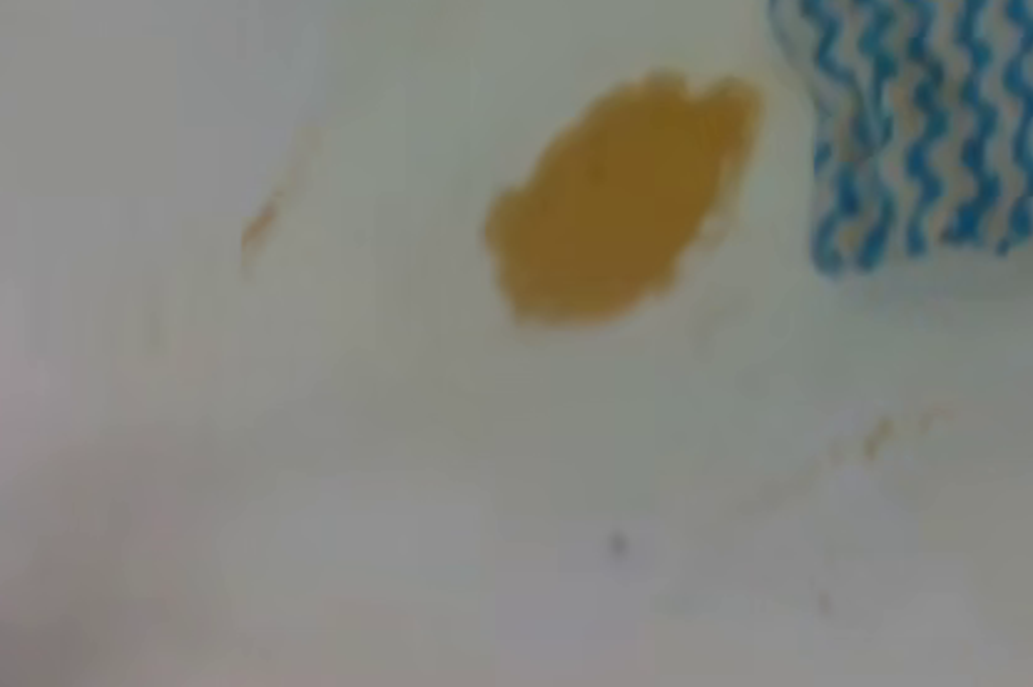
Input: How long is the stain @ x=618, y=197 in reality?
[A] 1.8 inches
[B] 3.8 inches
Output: B
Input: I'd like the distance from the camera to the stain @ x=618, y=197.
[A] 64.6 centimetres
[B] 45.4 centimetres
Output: B
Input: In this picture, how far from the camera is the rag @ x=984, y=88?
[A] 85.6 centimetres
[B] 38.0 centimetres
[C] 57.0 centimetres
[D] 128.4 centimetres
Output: B
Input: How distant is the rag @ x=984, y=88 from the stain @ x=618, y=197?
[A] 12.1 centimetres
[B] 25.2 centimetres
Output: A
